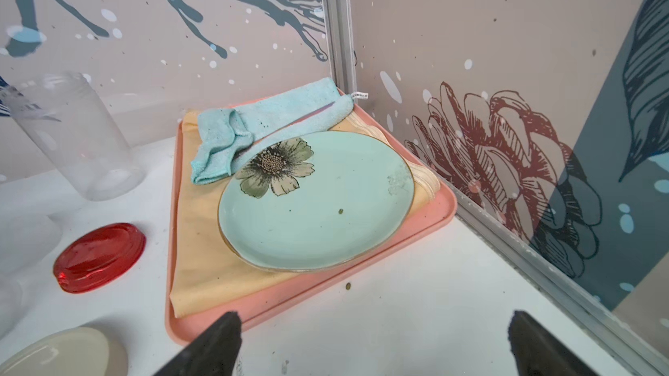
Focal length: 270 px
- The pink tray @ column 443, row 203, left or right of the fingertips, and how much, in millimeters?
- 74 mm right
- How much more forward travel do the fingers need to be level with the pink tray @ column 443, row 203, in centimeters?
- 18.3 cm
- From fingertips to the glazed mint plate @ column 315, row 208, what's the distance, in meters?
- 0.197 m
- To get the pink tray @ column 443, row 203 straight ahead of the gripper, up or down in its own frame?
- down
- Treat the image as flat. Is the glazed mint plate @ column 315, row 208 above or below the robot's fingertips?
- above
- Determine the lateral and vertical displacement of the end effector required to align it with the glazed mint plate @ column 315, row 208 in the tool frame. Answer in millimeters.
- 62 mm left; 71 mm down
